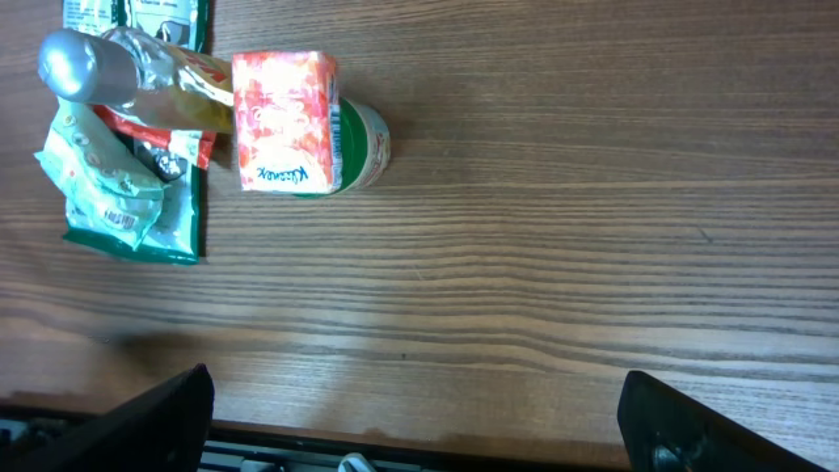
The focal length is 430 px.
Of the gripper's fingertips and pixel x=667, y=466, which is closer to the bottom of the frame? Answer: pixel x=667, y=466
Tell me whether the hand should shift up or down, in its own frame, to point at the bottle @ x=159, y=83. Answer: up
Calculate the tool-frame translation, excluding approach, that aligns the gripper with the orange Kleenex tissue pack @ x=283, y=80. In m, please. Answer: left by 0.070 metres, up by 0.053 metres
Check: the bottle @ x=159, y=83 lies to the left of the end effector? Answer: yes
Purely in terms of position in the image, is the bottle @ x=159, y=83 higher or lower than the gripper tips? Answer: higher
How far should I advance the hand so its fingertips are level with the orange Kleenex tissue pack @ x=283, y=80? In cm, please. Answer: 16.2 centimetres
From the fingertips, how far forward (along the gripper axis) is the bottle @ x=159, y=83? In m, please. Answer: 0.160 metres
